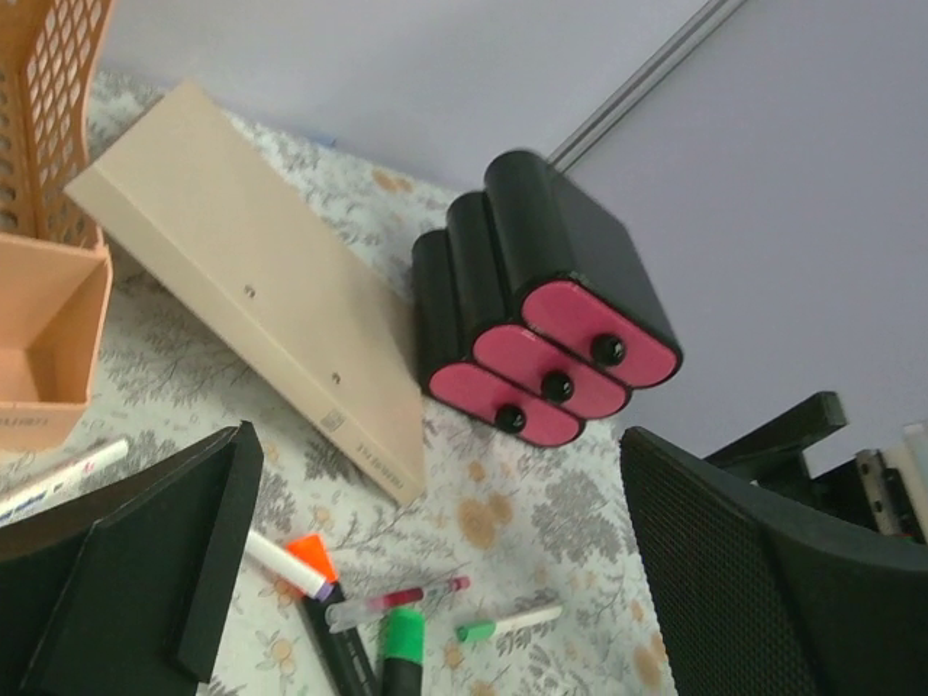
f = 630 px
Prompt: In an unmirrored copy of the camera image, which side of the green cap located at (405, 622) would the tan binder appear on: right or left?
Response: left

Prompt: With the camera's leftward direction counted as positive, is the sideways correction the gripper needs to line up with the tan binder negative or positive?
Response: positive

